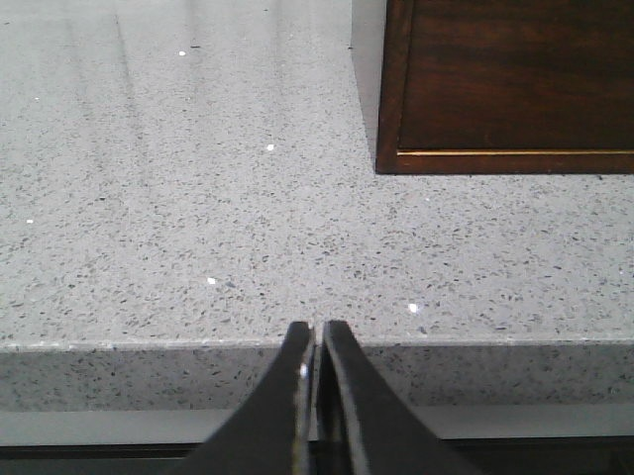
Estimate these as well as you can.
Let me know the depth of the spot at <394, 360>.
Answer: 19.2cm
Report the point-to-point distance between the spot at <119, 412> and the spot at <393, 219>.
Answer: 15.0cm
Could you estimate how far the spot at <546, 200> is from the camera?
Answer: 25.8cm
Given the spot at <439, 125> and the spot at <248, 274>, return the one farther from the camera.
Answer: the spot at <439, 125>
